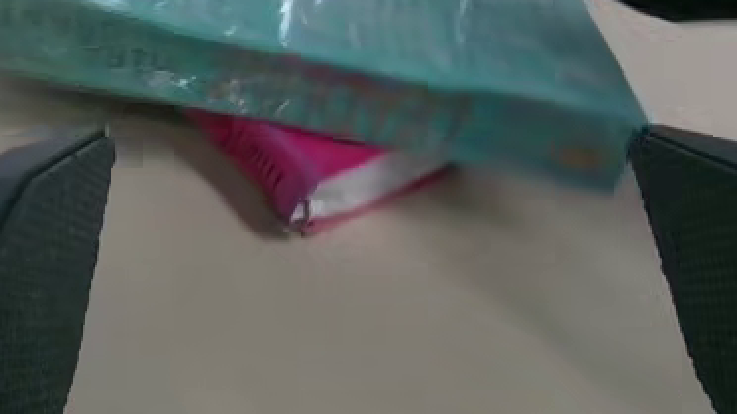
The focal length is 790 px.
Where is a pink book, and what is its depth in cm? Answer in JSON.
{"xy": [321, 183], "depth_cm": 23.4}
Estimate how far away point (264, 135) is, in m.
0.245
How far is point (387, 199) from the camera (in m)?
0.259
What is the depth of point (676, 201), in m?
0.092
